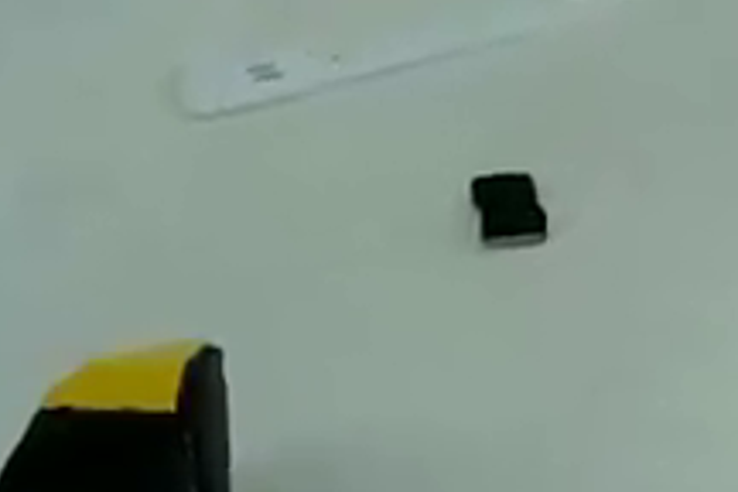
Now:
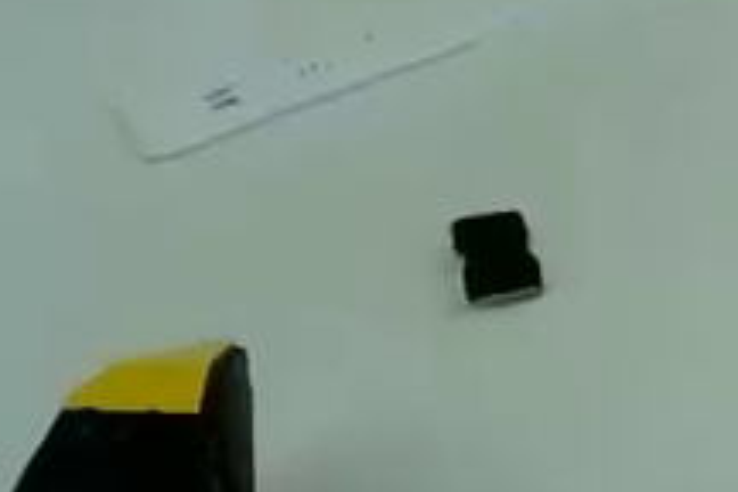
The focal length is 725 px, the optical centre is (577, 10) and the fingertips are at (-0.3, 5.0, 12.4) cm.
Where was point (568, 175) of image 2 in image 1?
[576, 157]
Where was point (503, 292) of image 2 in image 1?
[514, 235]
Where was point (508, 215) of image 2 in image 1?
[520, 177]
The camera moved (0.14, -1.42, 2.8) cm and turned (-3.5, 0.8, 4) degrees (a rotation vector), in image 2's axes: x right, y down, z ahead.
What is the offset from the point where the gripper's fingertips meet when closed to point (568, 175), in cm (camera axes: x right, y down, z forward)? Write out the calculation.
Same point in image 1: (576, 157)
Lens distortion: small
Without the rotation = (576, 157) rotated by (3.5, -0.8, -4) degrees = (575, 112)
Disparity in y = 112 - 175 = -63 px
Pixels from centre = 112 - 10 = 102 px
Depth = (focal length × move down - pixels from centre × move ahead) / disparity = (725 × (-1.42) - 102 × 2.8) / (-63) = (-1029.5 - 285.6) / (-63) = -1315.1 / (-63) = 20.9 cm
Right of the camera = (x - centre x) × depth / focal length = (568 - 577) × 20.9 / 725 = -0.3 cm
Down from the camera = (y - centre y) × depth / focal length = (175 - 10) × 20.9 / 725 = 4.8 cm
From the fingertips = (right, down, depth) - fingertips = (-0.3, 4.8, 20.9) - (-0.3, 5.0, 12.4) = (0.0, -0.2, 8.5) cm
Would the fingertips close on that exact spot? no
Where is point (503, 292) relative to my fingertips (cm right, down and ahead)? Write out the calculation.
Same point in image 1: (514, 235)
Lens distortion: significant, but it mostly cancels in the depth
Without the rotation = (514, 235) rotated by (3.5, -0.8, -4) degrees = (519, 192)
Disparity in y = 192 - 292 = -100 px
Pixels from centre = 192 - 10 = 182 px
Depth = (focal length × move down - pixels from centre × move ahead) / disparity = (725 × (-1.42) - 182 × 2.8) / (-100) = (-1029.5 - 509.6) / (-100) = -1539.1 / (-100) = 15.4 cm
Right of the camera ≈ -1.7 cm
Down from the camera ≈ 6.3 cm
From the fingertips = (right, down, depth) - fingertips = (-1.7, 6.3, 15.4) - (-0.3, 5.0, 12.4) = (-1.4, 1.3, 3.0) cm
Would the fingertips close on that exact spot? no
